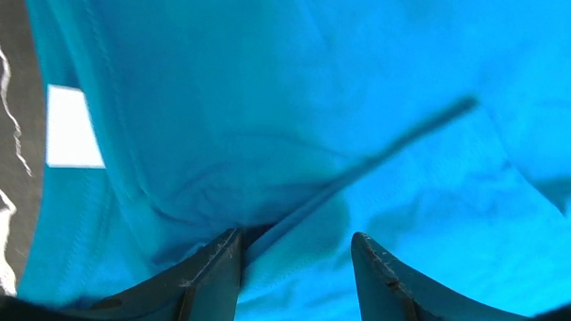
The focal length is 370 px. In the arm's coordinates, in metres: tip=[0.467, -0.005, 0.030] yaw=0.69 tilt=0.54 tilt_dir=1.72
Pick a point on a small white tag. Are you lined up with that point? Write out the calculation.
Small white tag: pixel (73, 126)
Spot straight below the gripper: (286, 222)
Gap right in the picture ≈ -0.076 m
Gap up in the picture ≈ 0.048 m
Picture right, in the arm's axes = (cos(yaw), sin(yaw)) = (cos(0.69), sin(0.69)) = (0.771, 0.637)
Picture up, in the arm's axes = (-sin(yaw), cos(yaw)) = (-0.637, 0.771)
Move = gap right × picture right + gap up × picture up = -0.076 × (0.771, 0.637) + 0.048 × (-0.637, 0.771) = (-0.089, -0.011) m
Goal = tip + move = (0.467, -0.005) + (-0.089, -0.011) = (0.378, -0.016) m
Distance to move = √((-0.089)² + (-0.011)²) = 0.090 m
Lined up (within 0.02 m)? 0.090 ≥ 0.02, so no
